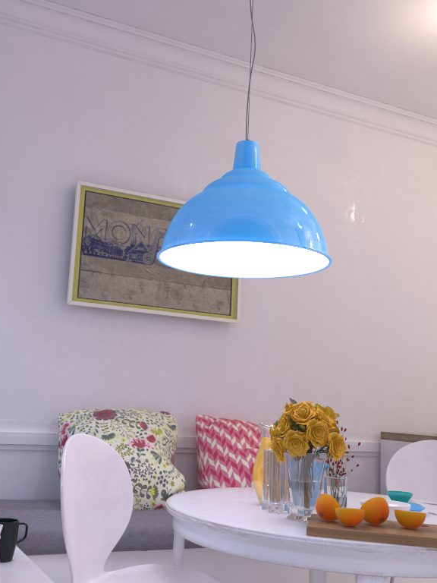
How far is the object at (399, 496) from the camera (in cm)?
236.0
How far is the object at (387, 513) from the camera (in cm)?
203.5
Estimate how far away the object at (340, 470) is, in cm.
222.3
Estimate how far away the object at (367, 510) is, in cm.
177.1
